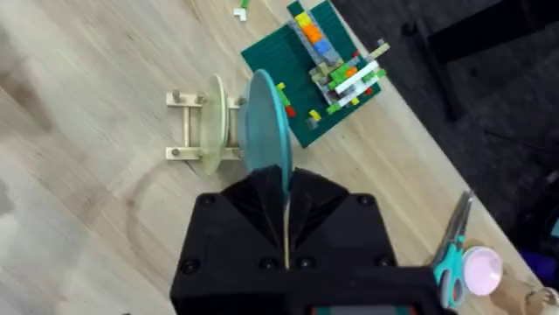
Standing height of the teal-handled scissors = 3.0cm
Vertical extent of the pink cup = 2.1cm
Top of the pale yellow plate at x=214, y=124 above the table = 12.1cm
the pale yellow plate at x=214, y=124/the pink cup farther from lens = the pink cup
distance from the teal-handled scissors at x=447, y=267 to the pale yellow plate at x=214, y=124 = 43.1cm
